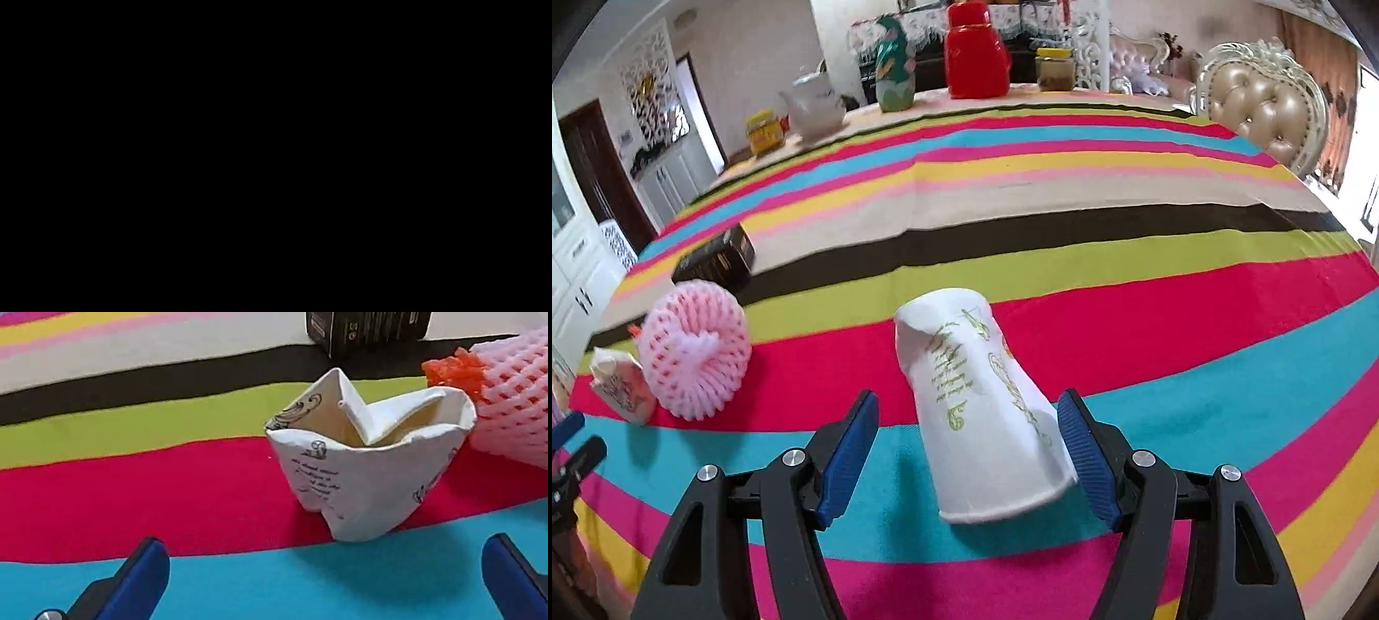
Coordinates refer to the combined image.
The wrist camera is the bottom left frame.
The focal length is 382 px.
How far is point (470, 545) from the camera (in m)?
0.160
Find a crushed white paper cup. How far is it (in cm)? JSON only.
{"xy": [371, 454], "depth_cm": 12.3}
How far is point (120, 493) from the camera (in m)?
0.172
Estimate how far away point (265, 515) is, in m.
0.169
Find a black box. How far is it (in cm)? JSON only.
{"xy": [370, 315], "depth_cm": 24.5}
